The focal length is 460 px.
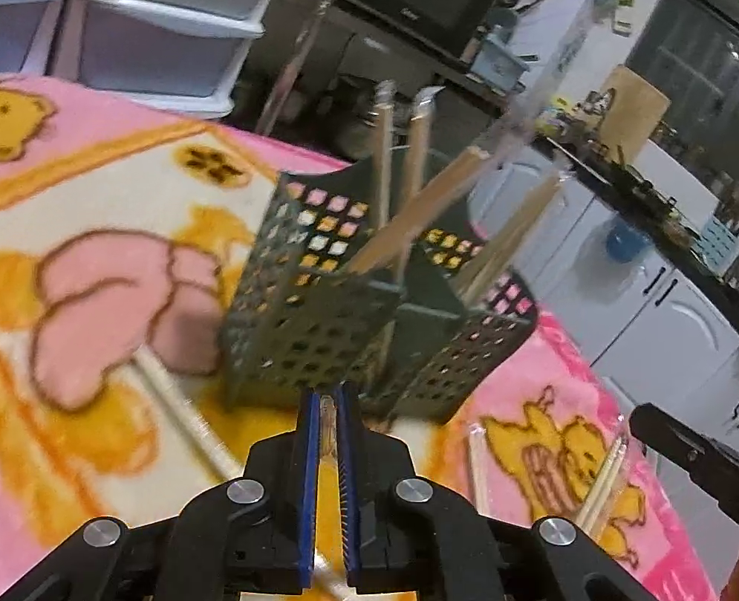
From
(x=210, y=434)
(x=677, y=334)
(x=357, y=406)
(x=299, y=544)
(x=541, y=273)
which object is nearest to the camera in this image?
(x=299, y=544)

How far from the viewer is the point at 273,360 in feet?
0.792

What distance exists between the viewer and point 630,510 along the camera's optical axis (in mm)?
369

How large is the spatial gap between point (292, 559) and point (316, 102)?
124.4 centimetres

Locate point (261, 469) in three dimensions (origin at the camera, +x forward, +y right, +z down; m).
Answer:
(0.087, -0.021, 0.035)

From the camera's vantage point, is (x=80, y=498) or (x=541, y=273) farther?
(x=541, y=273)

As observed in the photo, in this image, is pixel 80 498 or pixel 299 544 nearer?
pixel 299 544

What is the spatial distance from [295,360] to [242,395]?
0.133 ft

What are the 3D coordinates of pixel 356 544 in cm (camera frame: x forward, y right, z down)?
(7.1, -0.1, 4.2)

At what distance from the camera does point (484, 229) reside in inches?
71.66

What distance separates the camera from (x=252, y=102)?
3.290 feet

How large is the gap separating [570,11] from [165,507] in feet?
7.323

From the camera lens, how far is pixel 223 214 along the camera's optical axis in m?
0.403

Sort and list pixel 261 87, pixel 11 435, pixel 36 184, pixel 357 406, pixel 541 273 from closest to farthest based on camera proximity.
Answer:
pixel 357 406 < pixel 11 435 < pixel 36 184 < pixel 261 87 < pixel 541 273

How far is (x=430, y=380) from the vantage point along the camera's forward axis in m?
0.302

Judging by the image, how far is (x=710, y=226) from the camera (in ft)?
5.551

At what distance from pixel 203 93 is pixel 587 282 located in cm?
147.4

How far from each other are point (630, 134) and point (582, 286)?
0.827m

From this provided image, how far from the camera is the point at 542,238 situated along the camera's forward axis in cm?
168.6

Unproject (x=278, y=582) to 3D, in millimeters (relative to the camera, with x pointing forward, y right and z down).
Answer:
(65, -14, 48)

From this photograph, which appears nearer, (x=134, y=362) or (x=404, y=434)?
(x=134, y=362)

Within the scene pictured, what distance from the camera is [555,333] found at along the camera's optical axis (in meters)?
0.595

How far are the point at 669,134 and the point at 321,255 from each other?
226.6 centimetres
